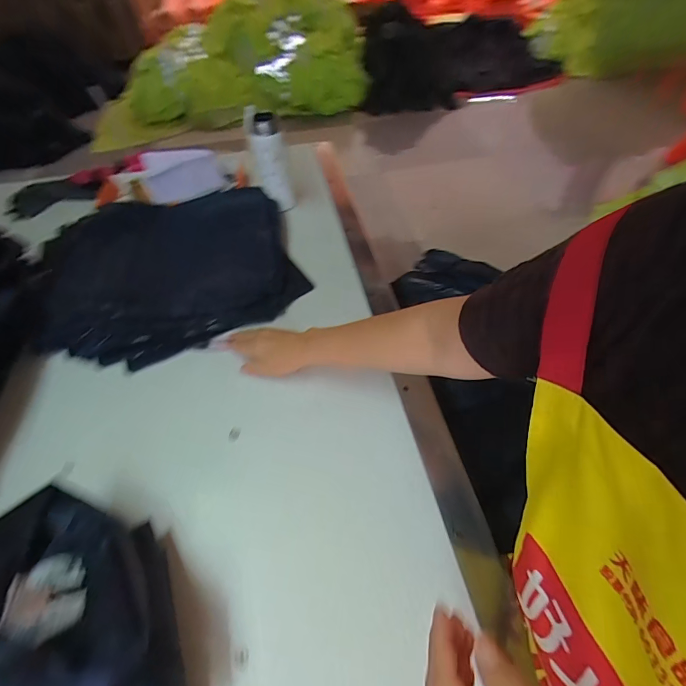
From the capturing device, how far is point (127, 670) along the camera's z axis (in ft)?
0.900

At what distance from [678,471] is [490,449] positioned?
0.643m

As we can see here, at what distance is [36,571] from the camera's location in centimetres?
34.3

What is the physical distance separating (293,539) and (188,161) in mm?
788

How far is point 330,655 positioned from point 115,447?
392mm

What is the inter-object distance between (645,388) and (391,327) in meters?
0.281

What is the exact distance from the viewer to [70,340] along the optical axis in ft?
2.013

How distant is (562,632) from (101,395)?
624mm

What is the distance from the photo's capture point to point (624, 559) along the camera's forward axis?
0.206 m

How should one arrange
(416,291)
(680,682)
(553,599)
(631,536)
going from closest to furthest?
(680,682), (631,536), (553,599), (416,291)

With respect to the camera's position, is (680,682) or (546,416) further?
(546,416)

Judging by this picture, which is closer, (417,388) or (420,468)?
(420,468)

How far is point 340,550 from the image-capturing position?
450 mm

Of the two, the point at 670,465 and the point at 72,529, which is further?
the point at 72,529

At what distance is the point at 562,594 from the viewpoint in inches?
9.50

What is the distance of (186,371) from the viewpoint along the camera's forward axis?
23.22 inches

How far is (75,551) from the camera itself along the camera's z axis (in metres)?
0.366

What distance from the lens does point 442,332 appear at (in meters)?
0.412

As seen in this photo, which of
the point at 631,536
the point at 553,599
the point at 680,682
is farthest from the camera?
the point at 553,599

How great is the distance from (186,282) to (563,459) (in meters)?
0.613

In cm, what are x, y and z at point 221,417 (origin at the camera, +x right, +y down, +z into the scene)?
(-17.9, 11.0, 55.5)

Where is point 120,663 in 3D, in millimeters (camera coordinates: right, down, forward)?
(-162, 233, 273)

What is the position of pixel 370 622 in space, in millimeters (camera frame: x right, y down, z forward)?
(29, 298, 399)
